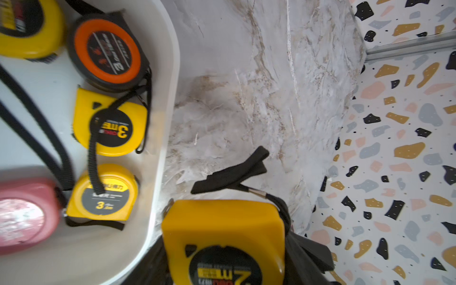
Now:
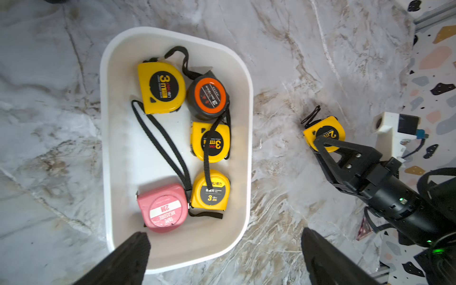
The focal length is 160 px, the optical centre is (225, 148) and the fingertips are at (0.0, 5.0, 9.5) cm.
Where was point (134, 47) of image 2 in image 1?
out of view
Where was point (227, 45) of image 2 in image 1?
out of view
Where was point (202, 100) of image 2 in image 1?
[92, 56]
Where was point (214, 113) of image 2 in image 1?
[115, 83]
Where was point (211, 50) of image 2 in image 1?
out of view
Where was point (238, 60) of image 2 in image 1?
[158, 8]
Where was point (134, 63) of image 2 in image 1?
out of view
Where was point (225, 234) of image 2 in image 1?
[120, 254]
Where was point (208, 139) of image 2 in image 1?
[101, 121]
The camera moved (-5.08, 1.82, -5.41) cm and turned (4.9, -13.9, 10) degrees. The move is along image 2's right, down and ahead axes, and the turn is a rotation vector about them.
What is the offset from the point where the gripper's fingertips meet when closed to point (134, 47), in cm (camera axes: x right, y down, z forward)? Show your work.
In image 1: out of view, so can't triangulate
Depth by eye ≈ 17.0 cm
Right of the camera ≈ -9.7 cm
Down from the camera ≈ -10.1 cm
Offset = (right, down, depth) − fingertips = (-9.7, -10.1, 17.0) − (0.0, 5.0, 9.5) = (-9.7, -15.1, 7.5) cm
Would the fingertips close on that exact spot? no
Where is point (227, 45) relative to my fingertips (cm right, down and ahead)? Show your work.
In image 1: out of view, so can't triangulate
Depth by eye ≈ 25.8 cm
Right of the camera ≈ 0.3 cm
Down from the camera ≈ -15.5 cm
Offset = (right, down, depth) − fingertips = (0.3, -15.5, 25.8) − (0.0, 5.0, 9.5) = (0.3, -20.5, 16.3) cm
Would the fingertips close on that exact spot? no
